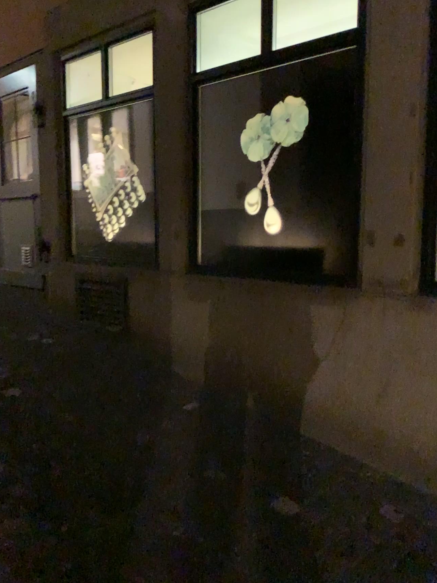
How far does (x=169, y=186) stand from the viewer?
345 cm

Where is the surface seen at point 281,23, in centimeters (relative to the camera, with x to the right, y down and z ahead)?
(33, -140, 279)

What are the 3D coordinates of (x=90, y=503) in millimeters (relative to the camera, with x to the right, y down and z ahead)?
(-503, 829, 2143)

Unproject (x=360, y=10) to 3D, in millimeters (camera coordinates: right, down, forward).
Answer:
(654, -1291, 2453)

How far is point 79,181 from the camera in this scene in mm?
4342

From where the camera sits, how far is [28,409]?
290cm

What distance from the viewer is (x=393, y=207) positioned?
2.42 meters

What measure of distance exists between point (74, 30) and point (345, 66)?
7.94 feet

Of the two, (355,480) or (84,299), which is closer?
(355,480)

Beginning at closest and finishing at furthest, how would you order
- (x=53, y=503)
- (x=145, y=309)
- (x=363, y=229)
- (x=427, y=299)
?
1. (x=53, y=503)
2. (x=427, y=299)
3. (x=363, y=229)
4. (x=145, y=309)

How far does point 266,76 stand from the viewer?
3.04 m

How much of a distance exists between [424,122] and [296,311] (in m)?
1.08

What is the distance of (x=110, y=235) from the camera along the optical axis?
13.3 feet

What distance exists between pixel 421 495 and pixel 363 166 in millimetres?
1483

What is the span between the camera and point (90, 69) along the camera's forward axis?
4.01 m

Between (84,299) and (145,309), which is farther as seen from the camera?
(84,299)

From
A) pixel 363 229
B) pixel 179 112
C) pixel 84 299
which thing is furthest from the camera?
pixel 84 299

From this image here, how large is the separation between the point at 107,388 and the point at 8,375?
64cm

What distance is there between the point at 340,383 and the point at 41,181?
10.7 feet

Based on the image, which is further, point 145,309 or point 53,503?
point 145,309

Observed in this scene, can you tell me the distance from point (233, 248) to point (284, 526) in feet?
5.19

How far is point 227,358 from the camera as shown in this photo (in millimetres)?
3155

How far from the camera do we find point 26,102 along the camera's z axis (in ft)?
15.1
